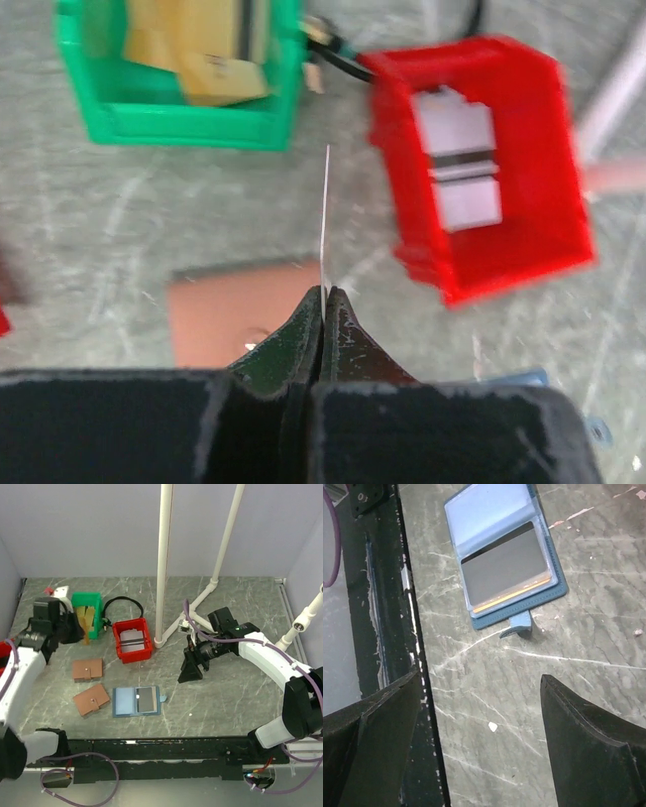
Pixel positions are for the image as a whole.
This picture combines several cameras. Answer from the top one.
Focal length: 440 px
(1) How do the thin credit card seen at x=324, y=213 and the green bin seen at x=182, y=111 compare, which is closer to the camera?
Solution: green bin
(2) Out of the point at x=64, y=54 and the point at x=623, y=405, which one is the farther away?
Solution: point at x=623, y=405
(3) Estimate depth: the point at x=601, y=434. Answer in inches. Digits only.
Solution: 15.2
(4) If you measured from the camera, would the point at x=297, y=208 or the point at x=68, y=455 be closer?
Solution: point at x=68, y=455
